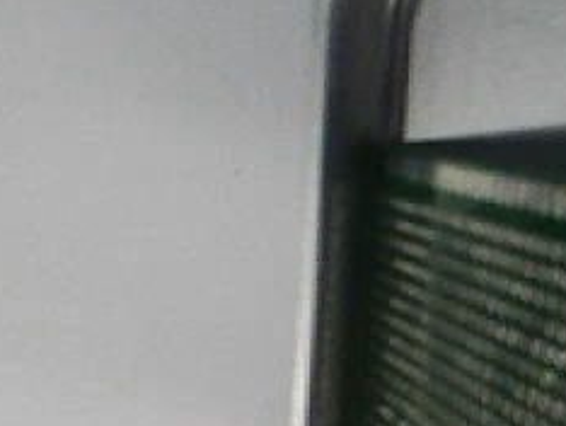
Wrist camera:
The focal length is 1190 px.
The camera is 12.6 centimeters above the table.
